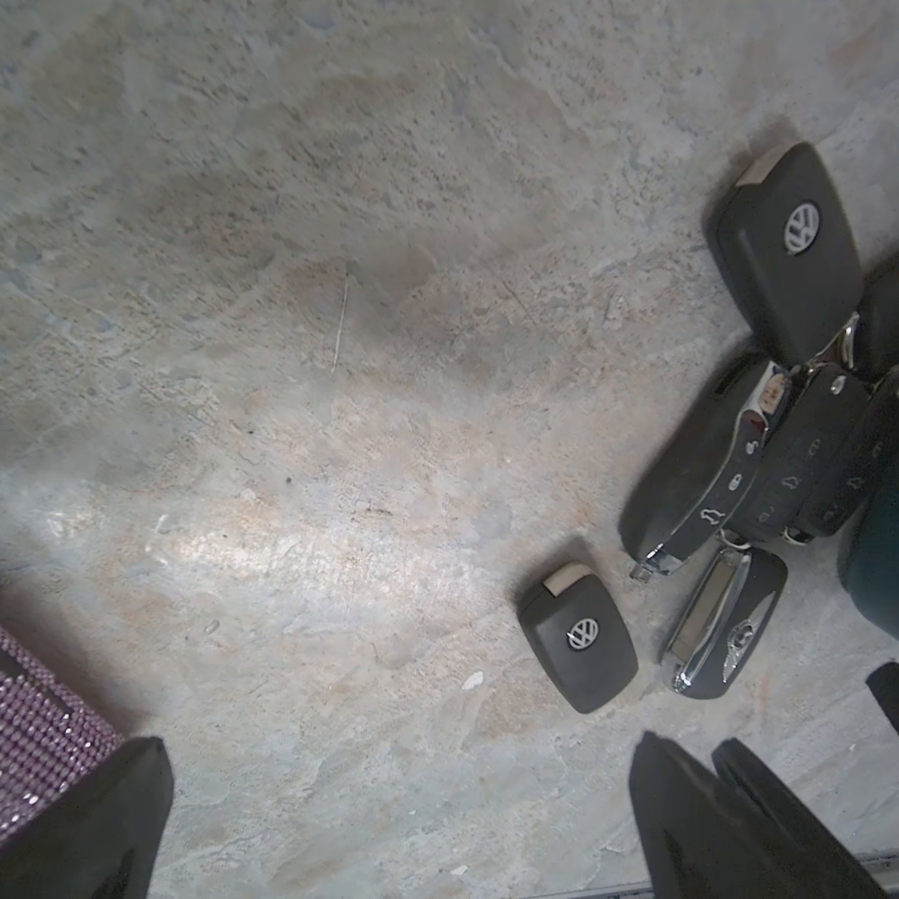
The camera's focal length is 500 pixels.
L/R of the black car key at [689, 491] w.r.t. gripper - Right.
the black car key at [689, 491] ahead of fingertips along the tool axis - 3 inches.
